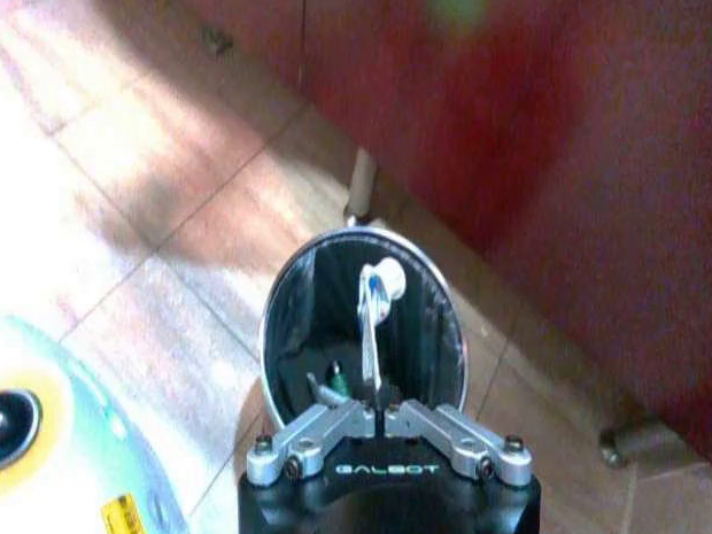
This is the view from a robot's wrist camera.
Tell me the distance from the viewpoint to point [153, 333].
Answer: 670 mm
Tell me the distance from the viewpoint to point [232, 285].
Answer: 732 mm
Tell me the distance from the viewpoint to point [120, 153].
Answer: 808 mm
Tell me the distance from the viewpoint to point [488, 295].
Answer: 788 mm
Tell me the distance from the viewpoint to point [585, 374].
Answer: 746 mm
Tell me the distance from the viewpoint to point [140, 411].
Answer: 617 mm
